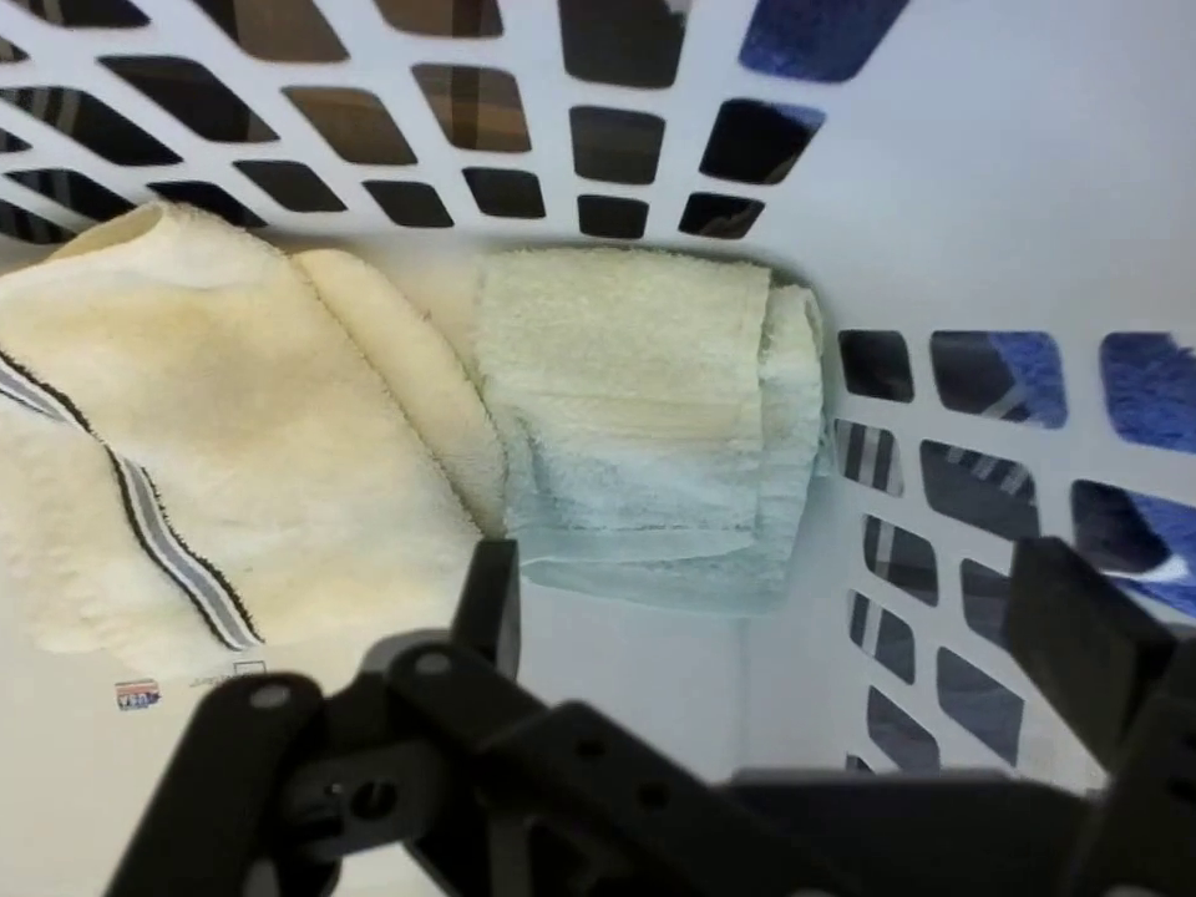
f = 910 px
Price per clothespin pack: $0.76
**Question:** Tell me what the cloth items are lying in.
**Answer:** a white plastic laundry basket

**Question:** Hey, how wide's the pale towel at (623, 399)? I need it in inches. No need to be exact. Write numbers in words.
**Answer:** five inches

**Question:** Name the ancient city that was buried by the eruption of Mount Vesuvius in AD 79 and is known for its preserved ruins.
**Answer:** Pompeii

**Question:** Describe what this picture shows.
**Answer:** Black gripper fingers reach into a white plastic basket with slotted sides, where a striped cream cloth lies next to a plain folded pale one.

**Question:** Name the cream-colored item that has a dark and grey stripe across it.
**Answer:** a towel

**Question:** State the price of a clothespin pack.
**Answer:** $0.76

